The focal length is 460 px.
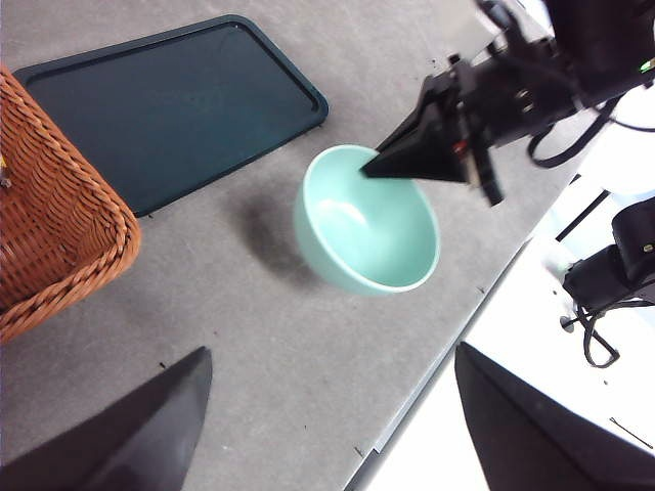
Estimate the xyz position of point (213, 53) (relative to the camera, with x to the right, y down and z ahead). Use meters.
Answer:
(-0.129, -0.204, 0.494)

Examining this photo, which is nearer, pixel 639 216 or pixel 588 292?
pixel 639 216

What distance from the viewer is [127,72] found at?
0.43 m

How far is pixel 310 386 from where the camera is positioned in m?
0.37

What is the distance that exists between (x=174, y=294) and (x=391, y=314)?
193 millimetres

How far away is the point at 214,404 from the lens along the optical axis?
13.11 inches

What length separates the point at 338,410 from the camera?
36.7 centimetres

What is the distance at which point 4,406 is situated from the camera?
0.931 feet

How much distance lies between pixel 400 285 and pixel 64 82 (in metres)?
0.34

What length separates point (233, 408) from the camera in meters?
0.34

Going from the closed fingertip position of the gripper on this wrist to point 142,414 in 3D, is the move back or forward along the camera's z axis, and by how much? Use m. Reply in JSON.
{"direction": "back", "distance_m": 0.036}

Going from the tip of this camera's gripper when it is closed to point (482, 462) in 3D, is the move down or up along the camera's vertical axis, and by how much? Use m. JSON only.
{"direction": "down", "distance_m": 0.019}

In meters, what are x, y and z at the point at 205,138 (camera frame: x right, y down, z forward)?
(-0.122, -0.101, 0.436)

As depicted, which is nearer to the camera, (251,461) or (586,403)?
(251,461)

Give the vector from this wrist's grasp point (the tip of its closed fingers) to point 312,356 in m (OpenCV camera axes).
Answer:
(-0.020, 0.061, 0.258)

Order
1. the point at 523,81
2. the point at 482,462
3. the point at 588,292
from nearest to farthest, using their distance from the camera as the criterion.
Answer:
the point at 482,462 < the point at 523,81 < the point at 588,292

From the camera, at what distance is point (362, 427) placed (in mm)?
370

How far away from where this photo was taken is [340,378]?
381 mm

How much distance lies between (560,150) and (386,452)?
1.757 feet

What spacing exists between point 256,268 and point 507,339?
0.866ft

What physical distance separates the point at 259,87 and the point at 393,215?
21.2cm

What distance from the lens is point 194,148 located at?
42.5 cm

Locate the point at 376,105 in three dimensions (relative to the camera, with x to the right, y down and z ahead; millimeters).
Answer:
(50, -172, 571)

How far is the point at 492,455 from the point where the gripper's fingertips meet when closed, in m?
0.04

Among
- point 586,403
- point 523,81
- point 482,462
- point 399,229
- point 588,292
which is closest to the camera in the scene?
point 482,462

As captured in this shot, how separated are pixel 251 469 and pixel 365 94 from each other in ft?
1.42

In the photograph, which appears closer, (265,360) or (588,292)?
(265,360)
